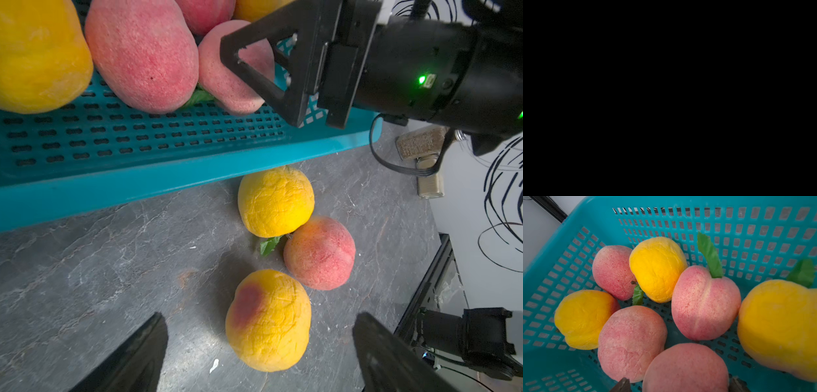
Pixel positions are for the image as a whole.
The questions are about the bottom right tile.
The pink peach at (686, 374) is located 0.7 centimeters from the end effector's fingertips.
